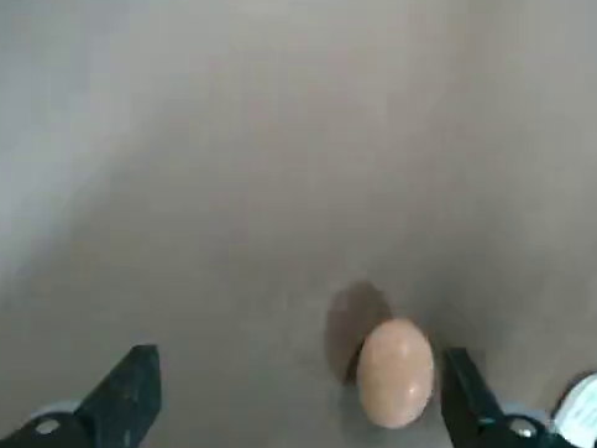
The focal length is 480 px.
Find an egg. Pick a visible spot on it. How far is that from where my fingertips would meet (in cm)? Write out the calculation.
Where the fingertips would meet: pixel (304, 354), depth: about 15.6 cm
Egg: pixel (397, 361), depth: about 24.6 cm
Ahead = object depth - fingertip depth = 24.6 - 15.6 = 9.0 cm
Right of the fingertips: about 4.3 cm
Down from the fingertips: about 3.3 cm
Straight-line distance = sqrt(ahead^2 + right^2 + down^2) = sqrt(9.0^2 + 4.3^2 + 3.3^2) = 10.5 cm
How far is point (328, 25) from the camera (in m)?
0.260
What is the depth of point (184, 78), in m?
0.230
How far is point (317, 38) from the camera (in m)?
0.257
